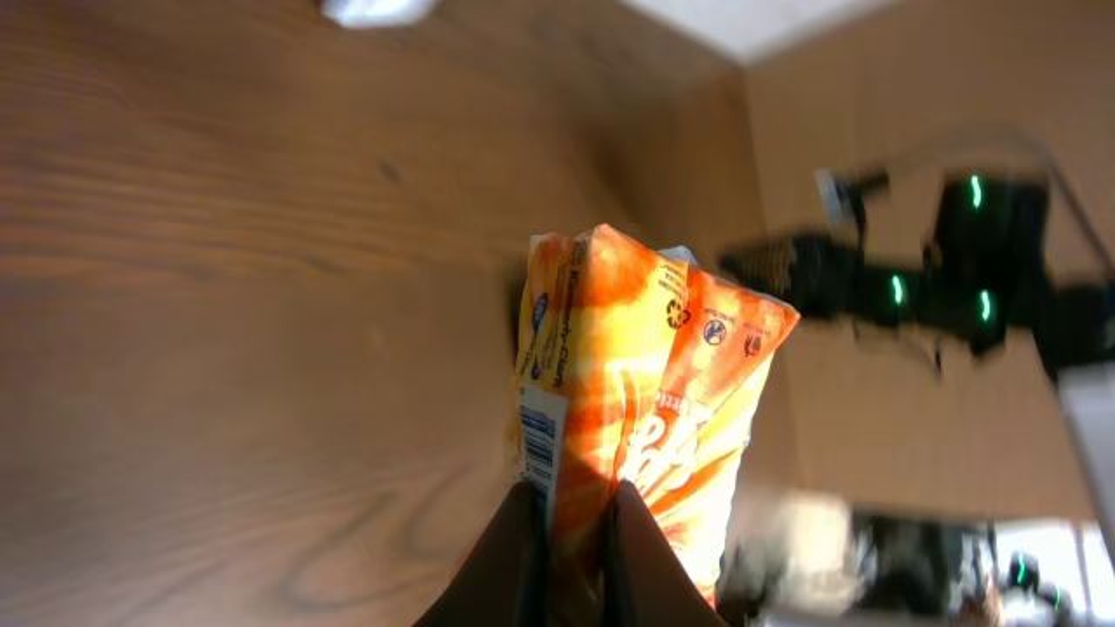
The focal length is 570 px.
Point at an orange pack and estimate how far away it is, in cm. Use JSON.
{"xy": [648, 340], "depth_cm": 9.0}
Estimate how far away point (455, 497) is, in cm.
49.6
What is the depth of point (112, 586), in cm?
32.0
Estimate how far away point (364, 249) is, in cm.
45.9
